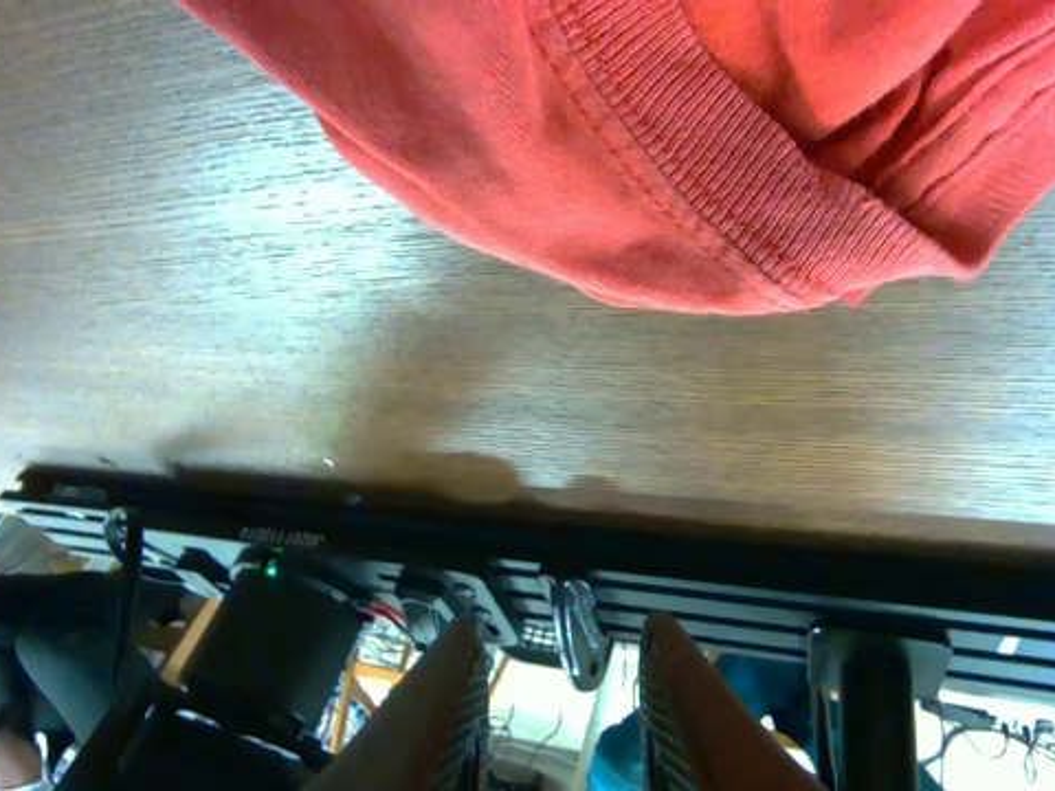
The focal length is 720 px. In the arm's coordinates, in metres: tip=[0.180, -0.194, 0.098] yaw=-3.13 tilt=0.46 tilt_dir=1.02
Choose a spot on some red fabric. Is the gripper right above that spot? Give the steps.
Red fabric: at (711, 154)
Going straight down, the gripper lands at: (687, 204)
Offset right in the image ~ 0.005 m
Offset up in the image ~ 0.036 m
Image right, in the arm's axes = (cos(yaw), sin(yaw)) = (cos(-3.13), sin(-3.13)) = (-1.000, -0.012)
Image up, in the arm's axes = (-sin(yaw), cos(yaw)) = (0.012, -1.000)
Move = offset right * image right + offset up * image up = 0.005 * (-1.000, -0.012) + 0.036 * (0.012, -1.000) = (-0.005, -0.036) m
Goal = tip + move = (0.180, -0.194) + (-0.005, -0.036) = (0.175, -0.230) m
Distance to move = sqrt((-0.005)**2 + (-0.036)**2) = 0.036 m
Lined up (within 0.02 m)? 0.036 >= 0.02, so no
